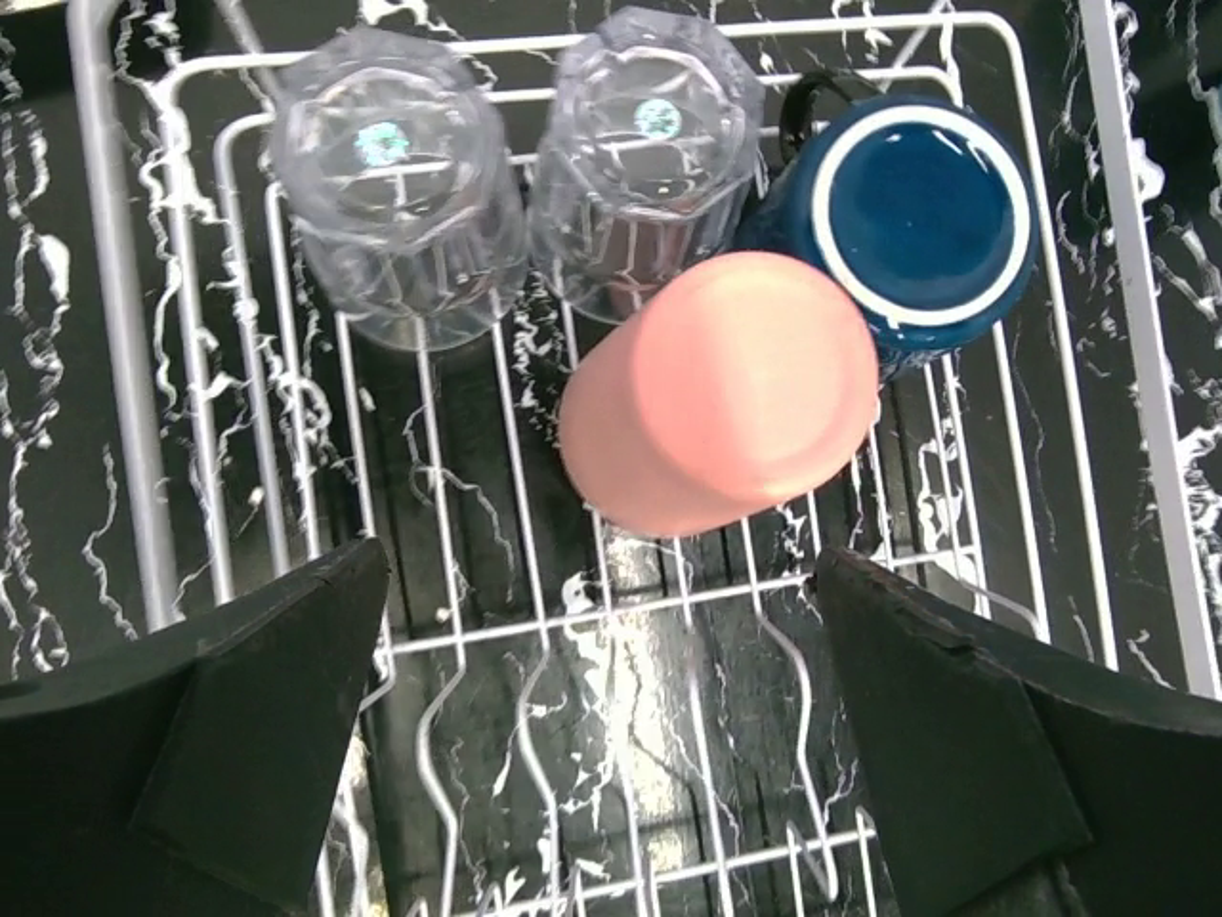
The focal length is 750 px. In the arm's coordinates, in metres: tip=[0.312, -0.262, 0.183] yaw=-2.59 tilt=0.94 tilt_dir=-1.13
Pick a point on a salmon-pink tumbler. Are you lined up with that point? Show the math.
Salmon-pink tumbler: at (728, 400)
Where the gripper would land if it went straight down: (548, 536)
Offset right in the picture ≈ 0.032 m
Offset up in the picture ≈ 0.037 m
Picture right, in the arm's axes = (cos(yaw), sin(yaw)) = (cos(-2.59), sin(-2.59)) = (-0.852, -0.524)
Picture up, in the arm's axes = (-sin(yaw), cos(yaw)) = (0.524, -0.852)
Move = offset right * picture right + offset up * picture up = 0.032 * (-0.852, -0.524) + 0.037 * (0.524, -0.852) = (-0.008, -0.048) m
New position = tip + move = (0.312, -0.262) + (-0.008, -0.048) = (0.304, -0.310) m
Distance to move = sqrt((-0.008)^2 + (-0.048)^2) = 0.049 m
Lined up (within 0.02 m)? 0.049 >= 0.02, so no
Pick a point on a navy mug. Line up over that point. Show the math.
Navy mug: at (905, 201)
Where the gripper would land if it went straight down: (548, 536)
Offset right in the picture ≈ 0.103 m
Offset up in the picture ≈ 0.108 m
Picture right, in the arm's axes = (cos(yaw), sin(yaw)) = (cos(-2.59), sin(-2.59)) = (-0.852, -0.524)
Picture up, in the arm's axes = (-sin(yaw), cos(yaw)) = (0.524, -0.852)
Move = offset right * picture right + offset up * picture up = 0.103 * (-0.852, -0.524) + 0.108 * (0.524, -0.852) = (-0.031, -0.146) m
New position = tip + move = (0.312, -0.262) + (-0.031, -0.146) = (0.281, -0.408) m
Distance to move = sqrt((-0.031)^2 + (-0.146)^2) = 0.149 m
Lined up already (within 0.02 m)? 0.149 >= 0.02, so no
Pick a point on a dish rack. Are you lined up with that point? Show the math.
Dish rack: at (294, 419)
Where the gripper would land if it went straight down: (548, 536)
Offset right in the picture ≈ -0.104 m
Offset up in the picture ≈ 0.048 m
Picture right, in the arm's axes = (cos(yaw), sin(yaw)) = (cos(-2.59), sin(-2.59)) = (-0.852, -0.524)
Picture up, in the arm's axes = (-sin(yaw), cos(yaw)) = (0.524, -0.852)
Move = offset right * picture right + offset up * picture up = -0.104 * (-0.852, -0.524) + 0.048 * (0.524, -0.852) = (0.114, 0.014) m
New position = tip + move = (0.312, -0.262) + (0.114, 0.014) = (0.426, -0.248) m
Distance to move = sqrt(0.114^2 + 0.014^2) = 0.115 m
Lined up (within 0.02 m)? 0.115 >= 0.02, so no
